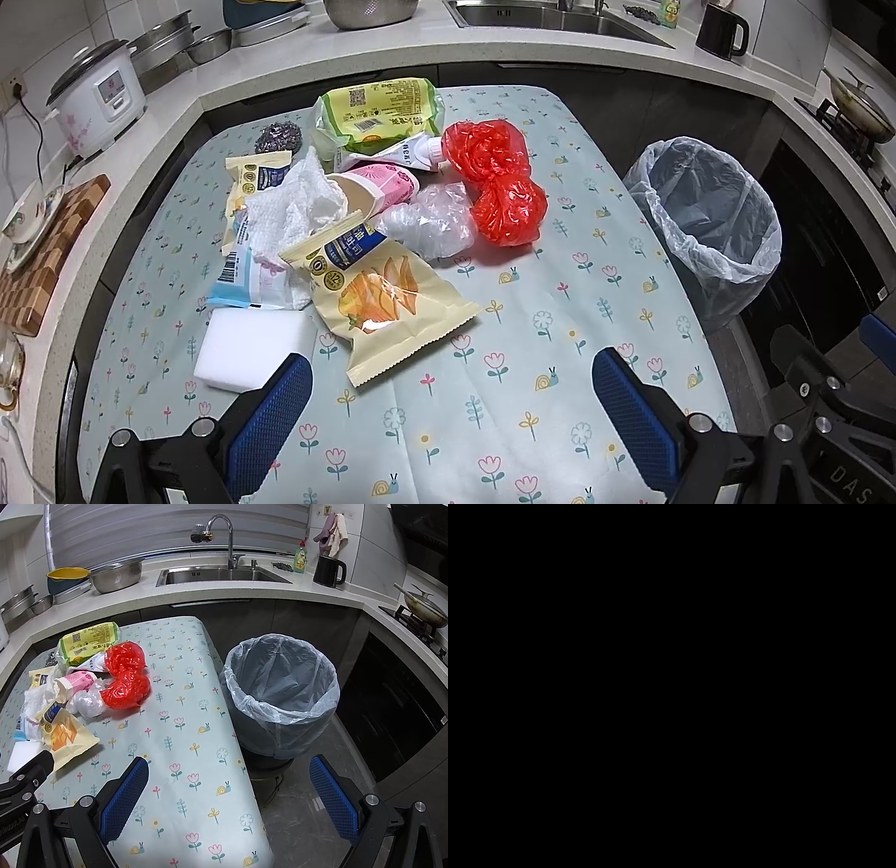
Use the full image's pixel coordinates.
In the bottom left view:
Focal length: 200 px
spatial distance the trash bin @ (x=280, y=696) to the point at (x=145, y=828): 19.4 inches
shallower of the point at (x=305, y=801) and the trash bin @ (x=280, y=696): The trash bin @ (x=280, y=696)
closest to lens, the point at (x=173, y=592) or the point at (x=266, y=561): The point at (x=173, y=592)
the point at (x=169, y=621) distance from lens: 22.7 inches
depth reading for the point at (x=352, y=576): 31.5 inches
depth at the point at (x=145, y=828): 7.3 inches
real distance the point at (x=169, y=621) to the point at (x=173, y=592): 4.8 inches
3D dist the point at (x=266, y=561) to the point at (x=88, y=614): 41.9 inches
